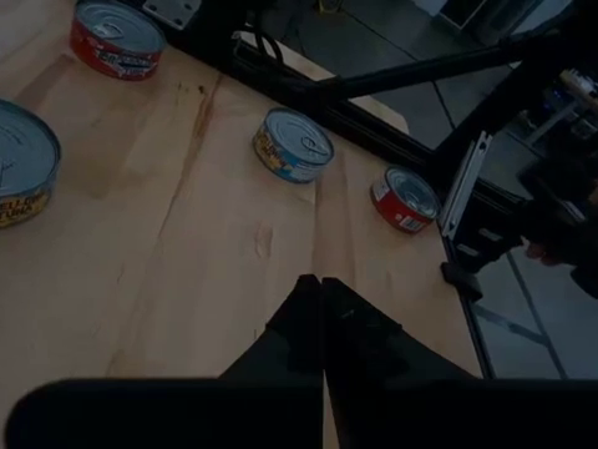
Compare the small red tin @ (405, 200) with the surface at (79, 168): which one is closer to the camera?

The surface at (79, 168) is closer.

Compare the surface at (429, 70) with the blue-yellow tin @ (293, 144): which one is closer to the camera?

The blue-yellow tin @ (293, 144) is closer.

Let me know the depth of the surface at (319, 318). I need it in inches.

The surface at (319, 318) sits about 3 inches away.

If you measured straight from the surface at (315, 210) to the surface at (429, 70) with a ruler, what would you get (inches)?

10 inches or so.

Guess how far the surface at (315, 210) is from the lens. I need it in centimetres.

I'd estimate 42 centimetres.

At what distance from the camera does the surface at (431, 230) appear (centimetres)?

53 centimetres, roughly.

